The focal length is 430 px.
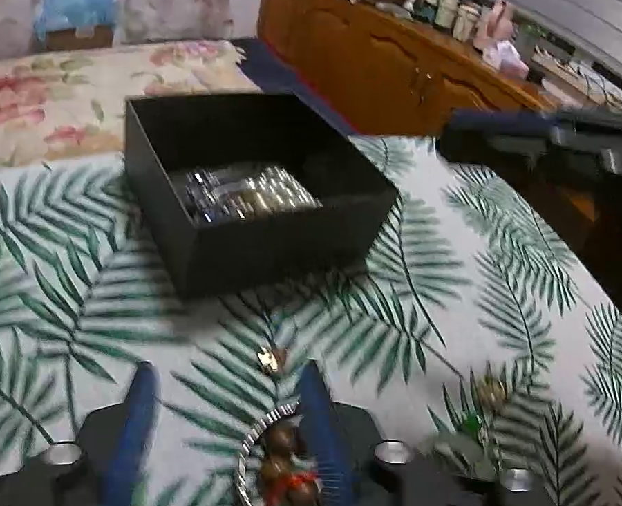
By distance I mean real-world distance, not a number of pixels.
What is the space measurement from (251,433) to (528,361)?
19.8 centimetres

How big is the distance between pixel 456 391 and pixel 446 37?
1.640 meters

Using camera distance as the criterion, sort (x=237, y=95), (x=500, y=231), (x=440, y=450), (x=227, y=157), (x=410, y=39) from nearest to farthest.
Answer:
(x=440, y=450)
(x=237, y=95)
(x=227, y=157)
(x=500, y=231)
(x=410, y=39)

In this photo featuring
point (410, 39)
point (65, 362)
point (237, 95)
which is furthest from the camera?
point (410, 39)

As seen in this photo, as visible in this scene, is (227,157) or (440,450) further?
(227,157)

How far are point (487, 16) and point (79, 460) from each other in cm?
183.7

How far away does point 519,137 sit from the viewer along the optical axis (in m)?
0.146

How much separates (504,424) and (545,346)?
90mm

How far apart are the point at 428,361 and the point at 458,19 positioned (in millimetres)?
1733

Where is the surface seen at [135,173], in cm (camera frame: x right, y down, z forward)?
(-10.5, -5.0, 24.1)

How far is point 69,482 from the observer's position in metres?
0.058

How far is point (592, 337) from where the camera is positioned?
1.005 ft

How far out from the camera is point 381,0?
5.010 ft

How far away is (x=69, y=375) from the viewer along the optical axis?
0.162 meters

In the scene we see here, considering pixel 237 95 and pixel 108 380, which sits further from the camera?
pixel 237 95

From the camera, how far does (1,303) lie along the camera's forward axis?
0.173 m

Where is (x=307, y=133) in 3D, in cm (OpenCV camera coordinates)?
(0.0, -8.6, 30.0)

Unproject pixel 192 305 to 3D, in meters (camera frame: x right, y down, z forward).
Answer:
(-0.061, 0.027, 0.212)

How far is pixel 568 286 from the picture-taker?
0.347m

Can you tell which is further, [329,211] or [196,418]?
[329,211]

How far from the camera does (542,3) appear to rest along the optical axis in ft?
4.451

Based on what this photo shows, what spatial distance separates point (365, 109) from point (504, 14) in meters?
0.719

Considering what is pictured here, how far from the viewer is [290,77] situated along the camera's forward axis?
1.236 meters
